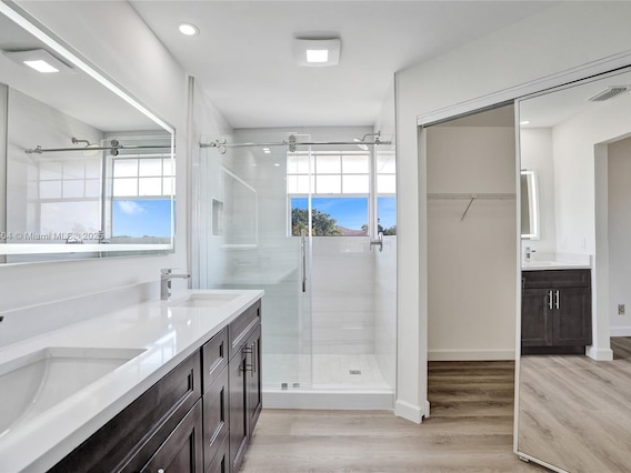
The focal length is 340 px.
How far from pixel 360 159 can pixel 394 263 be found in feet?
4.06

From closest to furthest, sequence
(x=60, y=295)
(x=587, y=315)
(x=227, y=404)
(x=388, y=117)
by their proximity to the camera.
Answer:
(x=60, y=295) → (x=227, y=404) → (x=587, y=315) → (x=388, y=117)

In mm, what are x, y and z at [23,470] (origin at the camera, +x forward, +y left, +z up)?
(499, 423, -339)

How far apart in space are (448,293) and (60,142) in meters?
3.37

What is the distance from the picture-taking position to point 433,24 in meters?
2.00

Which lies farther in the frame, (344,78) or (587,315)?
(344,78)

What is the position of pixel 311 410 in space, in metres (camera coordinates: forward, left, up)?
(2.61, 0.03, -1.32)

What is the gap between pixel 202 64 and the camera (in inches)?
94.8

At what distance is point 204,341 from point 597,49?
2278 mm

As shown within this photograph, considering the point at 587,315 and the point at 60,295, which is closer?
the point at 60,295

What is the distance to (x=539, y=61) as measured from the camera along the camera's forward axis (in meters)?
1.90

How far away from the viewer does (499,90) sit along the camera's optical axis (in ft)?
6.79

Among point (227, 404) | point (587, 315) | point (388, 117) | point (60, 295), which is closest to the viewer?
point (60, 295)

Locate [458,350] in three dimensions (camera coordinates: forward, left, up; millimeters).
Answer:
(3538, -1474, -1175)

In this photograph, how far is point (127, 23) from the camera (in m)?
1.75

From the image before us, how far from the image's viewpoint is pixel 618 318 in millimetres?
1839

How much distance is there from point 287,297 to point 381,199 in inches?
46.8

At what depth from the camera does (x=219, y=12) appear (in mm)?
1866

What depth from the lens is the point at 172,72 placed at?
89.9 inches

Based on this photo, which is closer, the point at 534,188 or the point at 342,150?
the point at 534,188

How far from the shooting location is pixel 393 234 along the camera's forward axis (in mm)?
2666

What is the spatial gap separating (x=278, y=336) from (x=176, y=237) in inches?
48.4

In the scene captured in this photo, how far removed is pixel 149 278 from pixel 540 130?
94.7 inches
